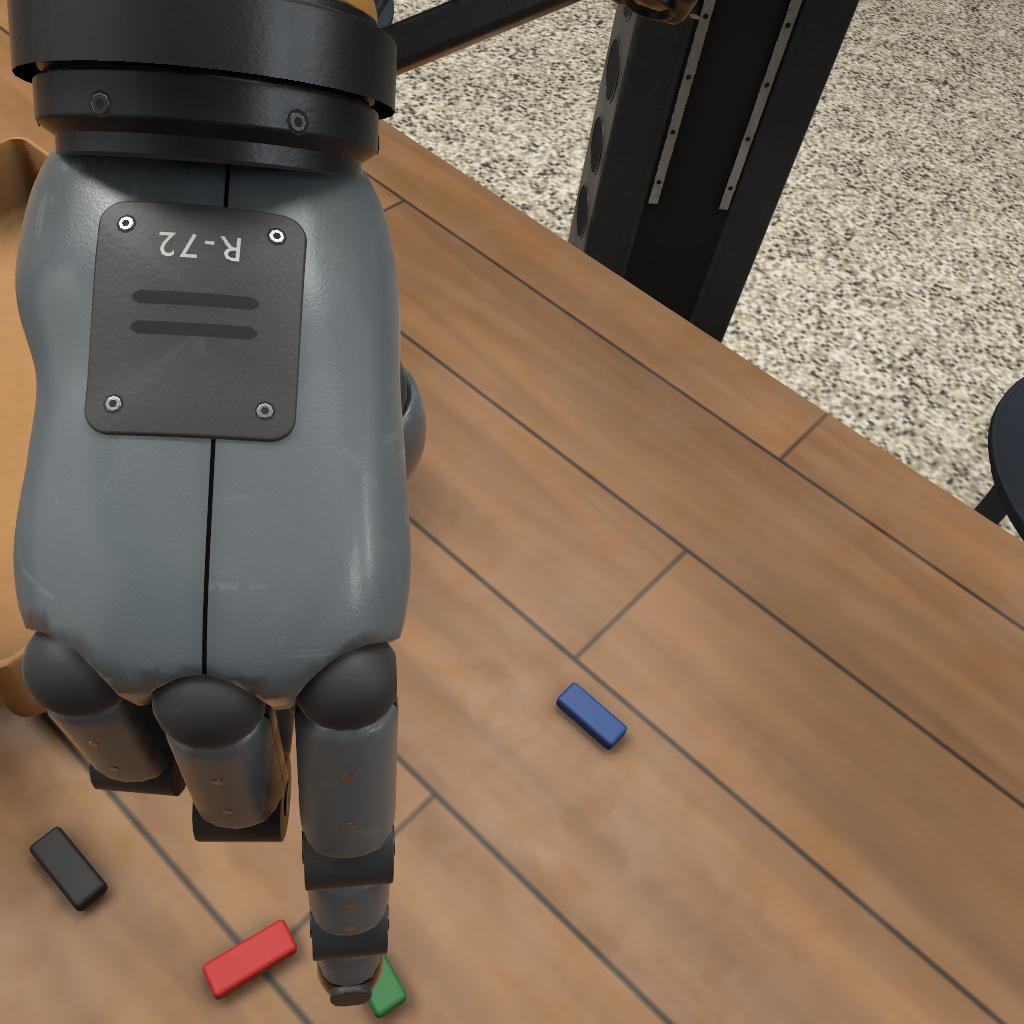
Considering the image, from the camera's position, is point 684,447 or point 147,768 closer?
point 147,768

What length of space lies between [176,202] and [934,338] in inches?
78.02

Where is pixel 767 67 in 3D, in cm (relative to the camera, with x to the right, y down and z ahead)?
(25.4, -44.3, 94.8)

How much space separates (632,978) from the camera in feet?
1.303

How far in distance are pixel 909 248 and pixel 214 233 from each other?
2194mm

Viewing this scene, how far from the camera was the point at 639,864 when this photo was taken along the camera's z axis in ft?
1.399

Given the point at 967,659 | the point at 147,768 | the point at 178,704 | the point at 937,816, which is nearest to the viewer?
the point at 178,704

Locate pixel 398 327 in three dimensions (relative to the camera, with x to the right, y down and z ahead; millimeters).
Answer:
(-21, -35, 180)

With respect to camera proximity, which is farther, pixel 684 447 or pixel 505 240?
pixel 505 240

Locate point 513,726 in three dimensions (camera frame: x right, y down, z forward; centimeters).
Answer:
(0.1, 10.3, 45.9)

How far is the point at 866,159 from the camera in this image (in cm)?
228.4

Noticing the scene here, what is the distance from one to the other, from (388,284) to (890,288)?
2.026 metres

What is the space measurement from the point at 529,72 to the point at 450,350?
6.490 feet

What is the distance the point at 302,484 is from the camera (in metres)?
0.159

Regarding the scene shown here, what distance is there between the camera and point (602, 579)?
0.518 metres

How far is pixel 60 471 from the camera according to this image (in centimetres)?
15.6

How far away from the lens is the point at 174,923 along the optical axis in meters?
0.388

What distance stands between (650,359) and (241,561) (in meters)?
0.505

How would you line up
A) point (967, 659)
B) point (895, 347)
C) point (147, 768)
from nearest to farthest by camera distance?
point (147, 768) → point (967, 659) → point (895, 347)

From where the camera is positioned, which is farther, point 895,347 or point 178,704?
point 895,347

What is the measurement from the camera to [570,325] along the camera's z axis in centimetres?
64.0

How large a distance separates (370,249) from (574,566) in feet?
1.183

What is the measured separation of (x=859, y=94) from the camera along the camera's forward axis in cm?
247.6
